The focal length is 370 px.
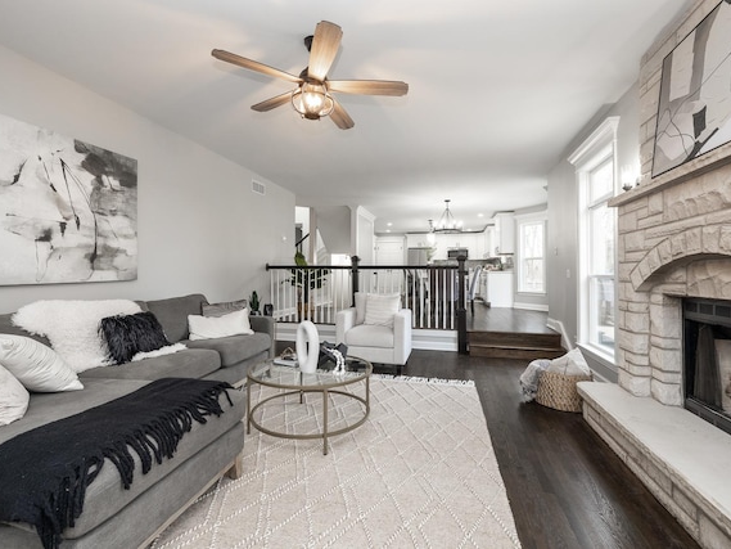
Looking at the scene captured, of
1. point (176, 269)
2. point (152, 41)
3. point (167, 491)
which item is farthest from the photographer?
point (176, 269)

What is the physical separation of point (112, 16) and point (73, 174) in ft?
4.61

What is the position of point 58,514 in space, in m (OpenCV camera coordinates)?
(-0.95, 0.75, 1.14)

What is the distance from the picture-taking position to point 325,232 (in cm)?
981

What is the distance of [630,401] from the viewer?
8.37 feet

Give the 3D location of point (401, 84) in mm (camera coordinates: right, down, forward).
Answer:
(232, -1228, 2380)

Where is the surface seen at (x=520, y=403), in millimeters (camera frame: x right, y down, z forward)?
(1416, 1170, 3365)

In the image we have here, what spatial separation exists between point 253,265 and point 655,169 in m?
5.24

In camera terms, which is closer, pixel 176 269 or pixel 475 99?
pixel 475 99

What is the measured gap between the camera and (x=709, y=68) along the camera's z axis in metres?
2.00

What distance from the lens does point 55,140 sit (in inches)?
116

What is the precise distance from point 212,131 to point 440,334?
158 inches

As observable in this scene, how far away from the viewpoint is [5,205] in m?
2.59

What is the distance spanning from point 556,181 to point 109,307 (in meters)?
5.77

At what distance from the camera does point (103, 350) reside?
2.70m

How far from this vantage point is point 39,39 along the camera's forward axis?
8.33ft

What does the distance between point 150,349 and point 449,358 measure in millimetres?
3533

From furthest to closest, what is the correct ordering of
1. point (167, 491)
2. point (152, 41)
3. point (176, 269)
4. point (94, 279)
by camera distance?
point (176, 269), point (94, 279), point (152, 41), point (167, 491)

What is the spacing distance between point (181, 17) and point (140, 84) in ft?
3.73

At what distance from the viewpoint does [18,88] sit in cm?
272

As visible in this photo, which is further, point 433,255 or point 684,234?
point 433,255

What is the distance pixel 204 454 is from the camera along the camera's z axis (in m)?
1.82

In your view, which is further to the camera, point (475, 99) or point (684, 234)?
point (475, 99)
